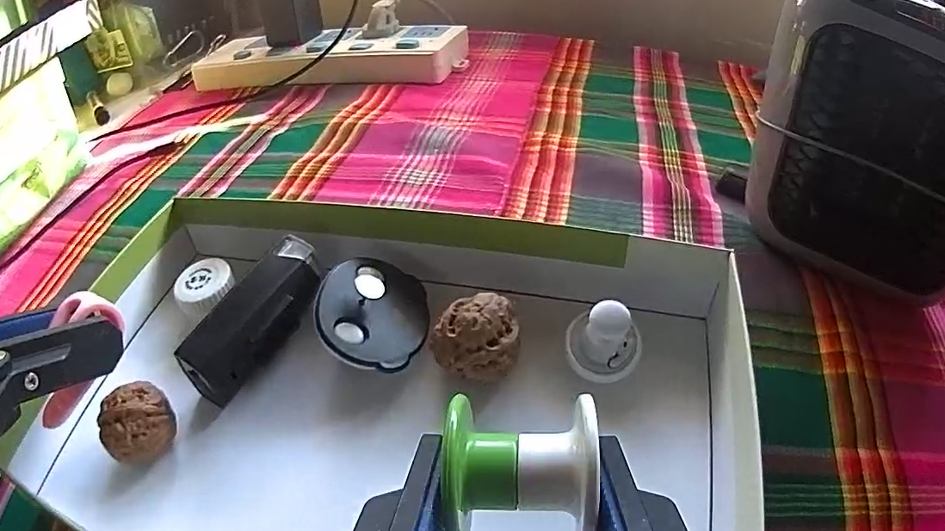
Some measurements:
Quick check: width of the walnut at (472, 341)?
About 1.0in.
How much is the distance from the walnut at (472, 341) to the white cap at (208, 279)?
Estimated: 4.5in.
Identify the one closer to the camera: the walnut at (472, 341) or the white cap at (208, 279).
That would be the walnut.
